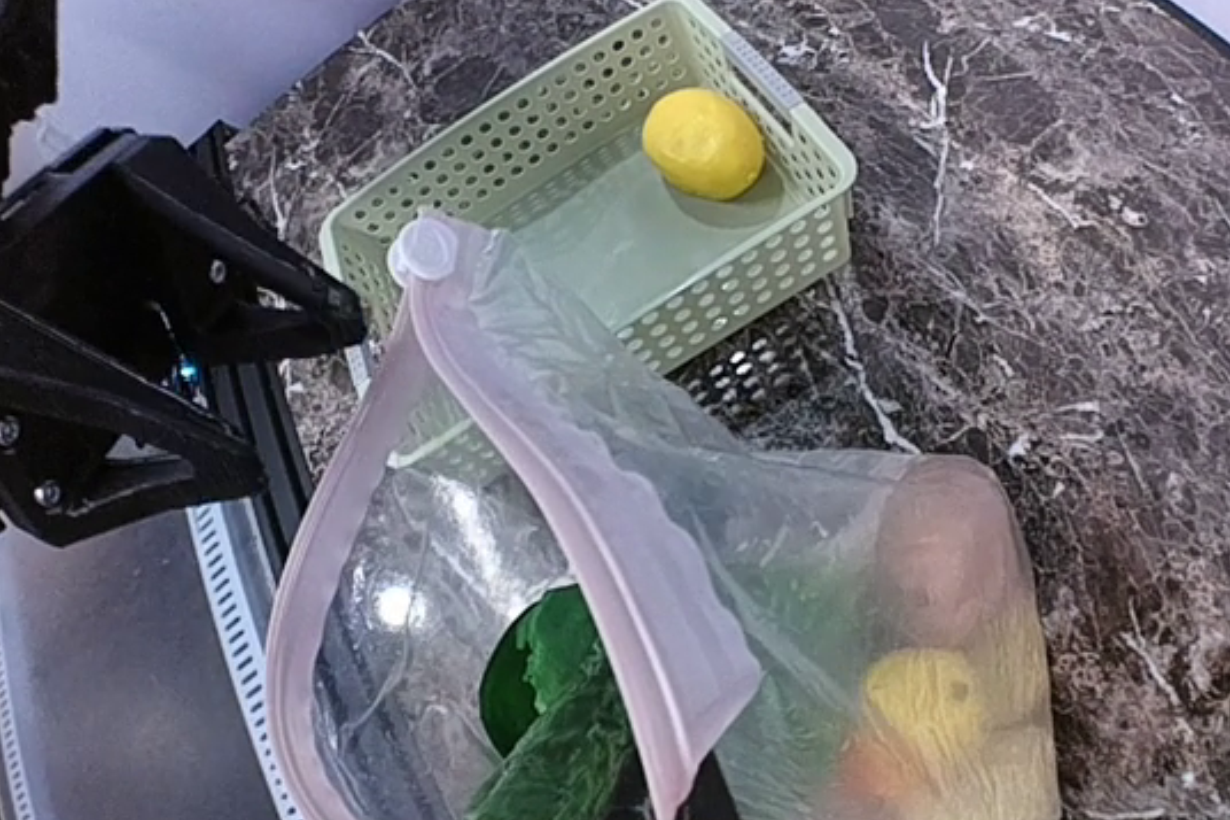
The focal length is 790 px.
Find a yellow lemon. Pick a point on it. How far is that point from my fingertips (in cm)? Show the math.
Where the fingertips would meet: pixel (670, 777), depth ≈ 9.4 cm
Yellow lemon: pixel (707, 141), depth ≈ 45.7 cm
Ahead = object depth - fingertip depth = 45.7 - 9.4 = 36.3 cm
Right of the fingertips ≈ 2.4 cm
Down from the fingertips ≈ -19.4 cm
Distance = sqrt(ahead^2 + right^2 + down^2) = sqrt(36.3^2 + 2.4^2 + (-19.4)^2) = 41.2 cm
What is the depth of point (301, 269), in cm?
16.6
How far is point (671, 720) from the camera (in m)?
0.09
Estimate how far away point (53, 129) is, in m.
0.64
